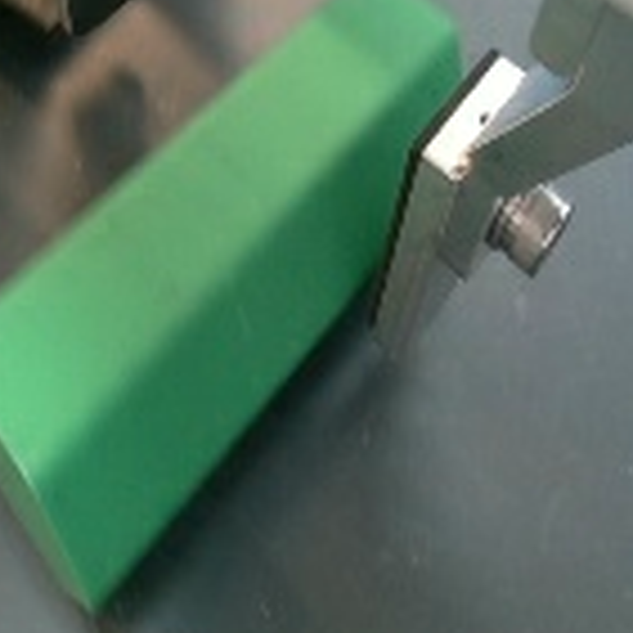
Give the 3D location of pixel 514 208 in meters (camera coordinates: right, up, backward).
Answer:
(0.030, 0.013, -0.114)

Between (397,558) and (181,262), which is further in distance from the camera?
(397,558)

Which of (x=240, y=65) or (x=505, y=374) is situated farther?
(x=240, y=65)

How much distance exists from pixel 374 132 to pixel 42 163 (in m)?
0.079

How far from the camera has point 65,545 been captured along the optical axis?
0.309ft

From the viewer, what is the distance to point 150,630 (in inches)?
4.61

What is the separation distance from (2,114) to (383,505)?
0.110 meters

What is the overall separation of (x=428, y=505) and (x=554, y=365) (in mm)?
38

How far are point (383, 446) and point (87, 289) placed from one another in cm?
6.4

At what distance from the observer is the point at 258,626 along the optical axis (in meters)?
0.121

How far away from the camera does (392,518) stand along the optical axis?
0.133 meters

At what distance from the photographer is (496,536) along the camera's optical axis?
13.5cm

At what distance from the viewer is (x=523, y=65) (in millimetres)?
191

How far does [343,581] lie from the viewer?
4.98 inches

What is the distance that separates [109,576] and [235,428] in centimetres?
2.6

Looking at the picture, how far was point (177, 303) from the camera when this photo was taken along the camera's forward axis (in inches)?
3.99

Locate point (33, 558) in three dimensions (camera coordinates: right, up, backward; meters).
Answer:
(-0.049, -0.032, -0.118)

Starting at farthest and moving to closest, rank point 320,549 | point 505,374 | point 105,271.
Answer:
point 505,374
point 320,549
point 105,271

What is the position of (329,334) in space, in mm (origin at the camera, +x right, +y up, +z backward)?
(2, -3, -147)

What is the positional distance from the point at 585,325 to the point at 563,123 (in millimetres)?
69

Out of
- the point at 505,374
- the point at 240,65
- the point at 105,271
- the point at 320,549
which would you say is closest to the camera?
the point at 105,271

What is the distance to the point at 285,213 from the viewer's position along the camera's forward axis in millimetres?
112

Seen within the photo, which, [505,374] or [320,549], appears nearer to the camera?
[320,549]
